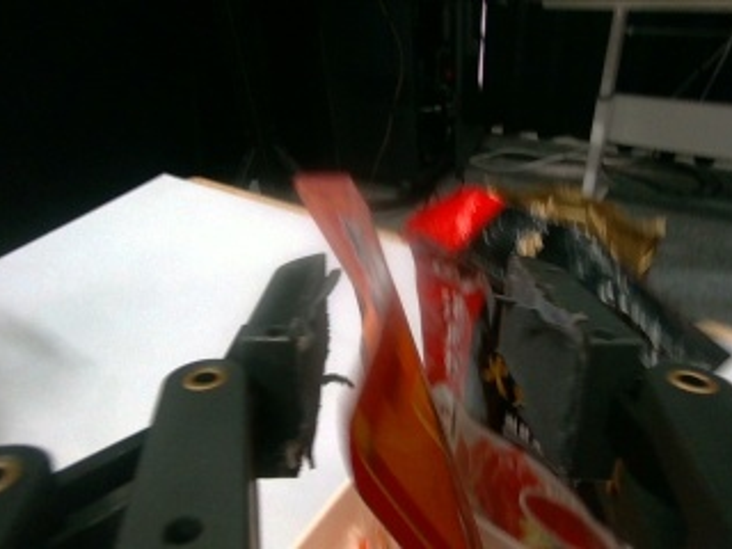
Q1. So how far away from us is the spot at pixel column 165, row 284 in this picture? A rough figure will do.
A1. About 21 in.

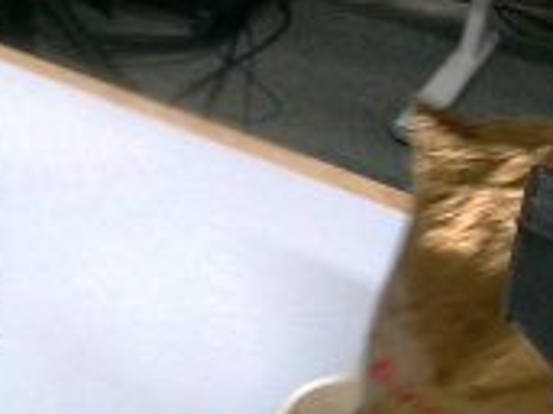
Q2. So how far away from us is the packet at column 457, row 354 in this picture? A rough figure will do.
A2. About 8 in.

